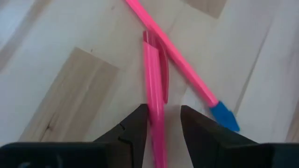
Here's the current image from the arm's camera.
The distance of point (276, 139) from the pink pencil seen at (184, 65) is about 8.8 cm.
The distance of the pink pen seen at (154, 80) from point (21, 138) is about 9.2 cm.
The distance of point (228, 83) from point (245, 101) is about 1.9 cm.
The distance of point (4, 95) from point (37, 36) is about 4.3 cm.
Point (276, 139) lies at roughly 11.0 cm from the camera.
